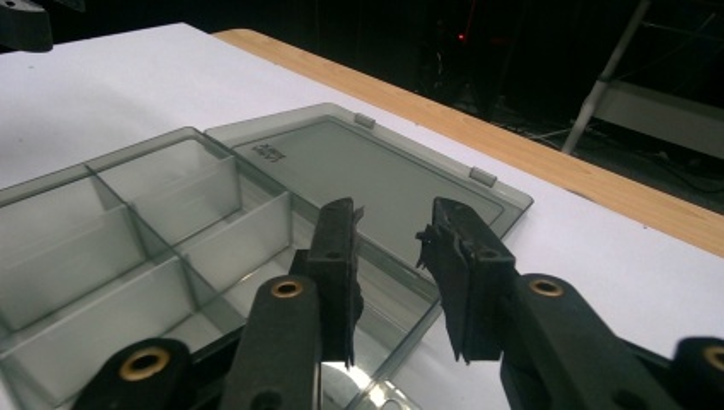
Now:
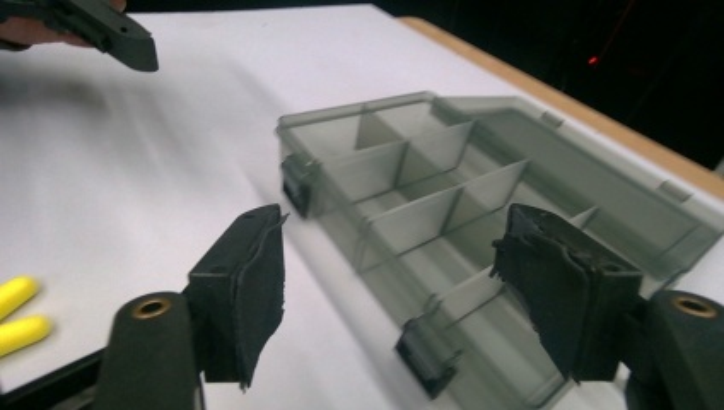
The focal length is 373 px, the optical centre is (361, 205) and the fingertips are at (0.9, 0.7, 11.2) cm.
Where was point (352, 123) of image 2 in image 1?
[85, 188]
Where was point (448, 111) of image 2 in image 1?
[214, 146]
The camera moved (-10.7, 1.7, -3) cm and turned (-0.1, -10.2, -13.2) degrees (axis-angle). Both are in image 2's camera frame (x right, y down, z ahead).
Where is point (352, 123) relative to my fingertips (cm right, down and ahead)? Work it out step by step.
In image 1: (85, 188)
Lens distortion: small
Corrected for the turn = (85, 188) rotated by (0.1, 10.2, 13.2) degrees = (186, 140)
Parallax in x = 186 - 352 = -166 px
Pixels from centre = 186 - 361 = -175 px
Depth = (focal length × move right - pixels from centre × move ahead) / parallax = (373 × (-10.7) - (-175) × (-3)) / (-166) = (-3991.1 - 525) / (-166) = -4516.1 / (-166) = 27.2 cm
Right of the camera = (x - centre x) × depth / focal length = (352 - 361) × 27.2 / 373 = -0.7 cm
Down from the camera = (y - centre y) × depth / focal length = (123 - 205) × 27.2 / 373 = -6.0 cm
From the fingertips = (right, down, depth) - fingertips = (-0.7, -6.0, 27.2) - (0.9, 0.7, 11.2) = (-1.6, -6.7, 16.0) cm
Would closing now pinch that exact spot? no
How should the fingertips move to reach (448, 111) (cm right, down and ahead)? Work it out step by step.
In image 1: (214, 146)
Lens distortion: small
Corrected for the turn = (214, 146) rotated by (0.1, 10.2, 13.2) degrees = (302, 125)
Parallax in x = 302 - 448 = -146 px
Pixels from centre = 302 - 361 = -59 px
Depth = (focal length × move right - pixels from centre × move ahead) / parallax = (373 × (-10.7) - (-59) × (-3)) / (-146) = (-3991.1 - 177) / (-146) = -4168.1 / (-146) = 28.5 cm
Right of the camera = (x - centre x) × depth / focal length = (448 - 361) × 28.5 / 373 = 6.6 cm
Down from the camera = (y - centre y) × depth / focal length = (111 - 205) × 28.5 / 373 = -7.2 cm
From the fingertips = (right, down, depth) - fingertips = (6.6, -7.2, 28.5) - (0.9, 0.7, 11.2) = (5.7, -7.9, 17.3) cm
Would closing now pinch that exact spot? no
